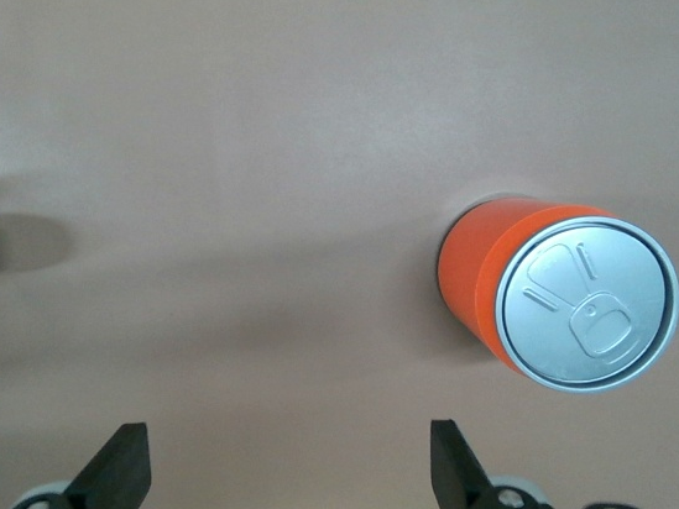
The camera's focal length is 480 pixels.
orange can position in the image: (567, 295)
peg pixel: No peg in this image
depth reading for the spot at (311, 284) (mm): 638
measured depth of the spot at (287, 294) (mm): 639
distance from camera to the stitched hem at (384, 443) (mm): No stitched hem in this image
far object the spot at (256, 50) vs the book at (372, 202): No book visible
